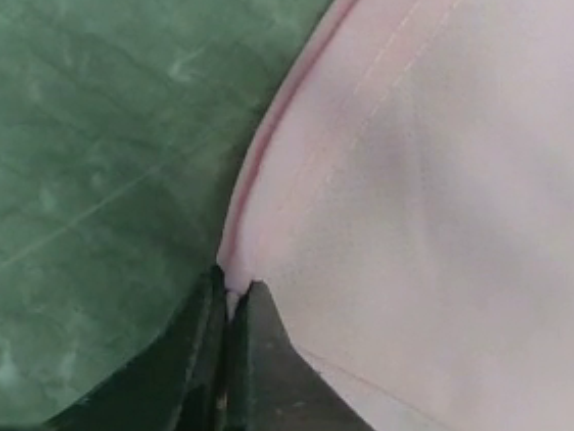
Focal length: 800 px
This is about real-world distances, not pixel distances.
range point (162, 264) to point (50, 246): 2 cm.
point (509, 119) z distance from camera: 16 cm.
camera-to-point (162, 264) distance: 16 cm.
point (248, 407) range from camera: 9 cm.
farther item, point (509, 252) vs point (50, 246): Point (509, 252).
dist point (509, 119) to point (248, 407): 10 cm.
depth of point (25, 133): 14 cm.
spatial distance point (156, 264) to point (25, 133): 4 cm.
